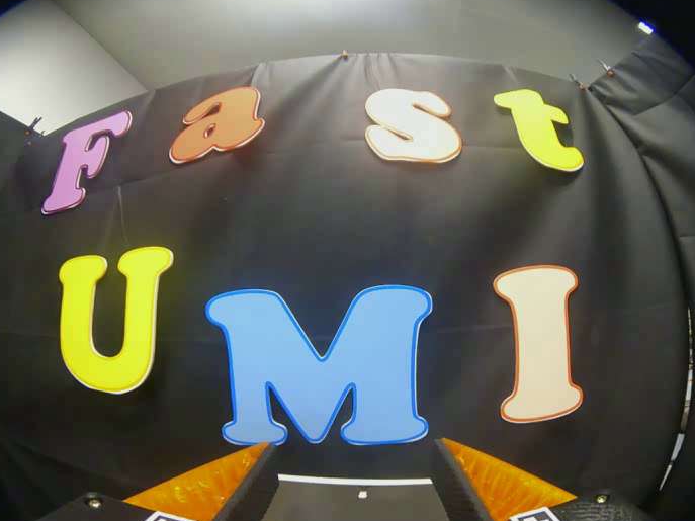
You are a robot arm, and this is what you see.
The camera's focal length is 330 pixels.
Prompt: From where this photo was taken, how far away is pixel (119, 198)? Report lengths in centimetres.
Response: 54.4

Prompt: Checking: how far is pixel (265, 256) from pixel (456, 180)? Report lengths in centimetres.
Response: 35.5

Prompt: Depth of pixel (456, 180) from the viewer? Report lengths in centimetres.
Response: 53.2

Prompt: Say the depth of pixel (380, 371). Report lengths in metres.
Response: 0.442

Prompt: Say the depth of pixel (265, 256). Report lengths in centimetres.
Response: 50.1

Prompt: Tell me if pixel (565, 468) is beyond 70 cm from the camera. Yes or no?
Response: no

